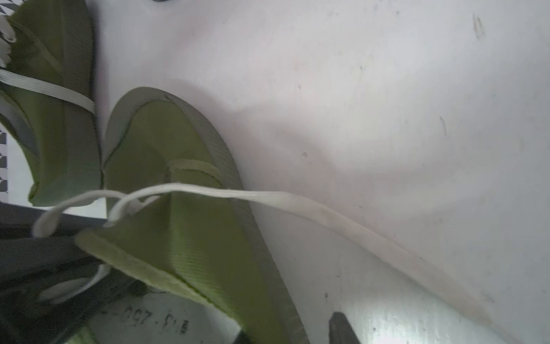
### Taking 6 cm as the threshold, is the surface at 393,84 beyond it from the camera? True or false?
True

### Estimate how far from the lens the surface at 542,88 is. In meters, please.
Looking through the camera, the surface at 542,88 is about 0.096 m away.

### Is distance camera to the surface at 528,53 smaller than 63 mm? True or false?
False

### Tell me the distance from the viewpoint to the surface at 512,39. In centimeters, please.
The surface at 512,39 appears at a camera distance of 10.2 cm.

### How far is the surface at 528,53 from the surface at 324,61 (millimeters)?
distance from the surface at 528,53 to the surface at 324,61 is roughly 87 mm

